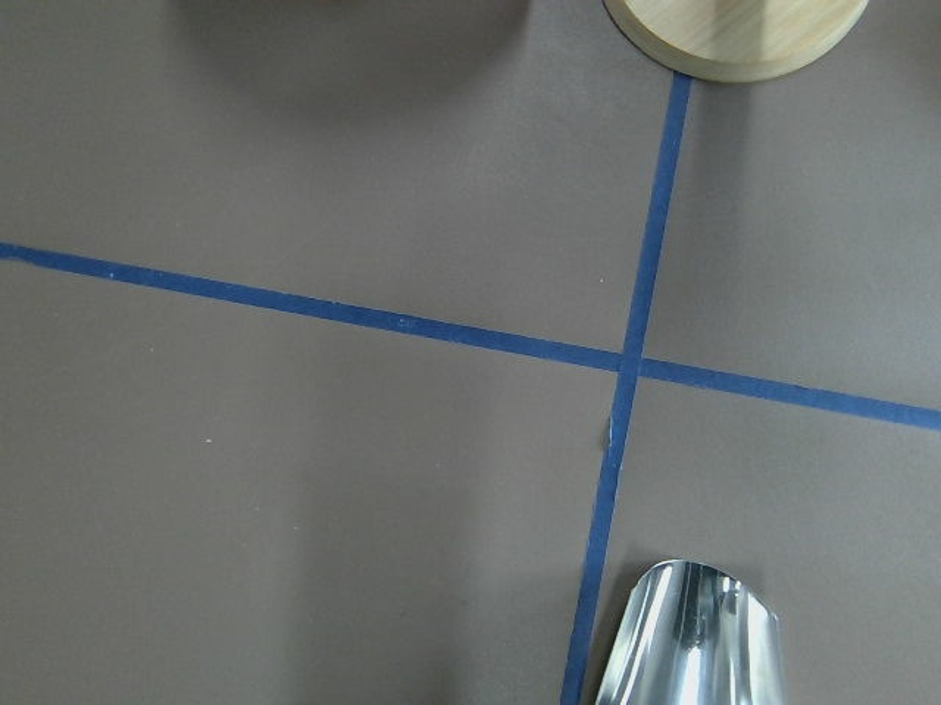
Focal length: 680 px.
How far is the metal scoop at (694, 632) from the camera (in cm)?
33.6
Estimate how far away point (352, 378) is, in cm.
36.5
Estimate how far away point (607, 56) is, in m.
0.37
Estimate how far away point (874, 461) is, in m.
0.35
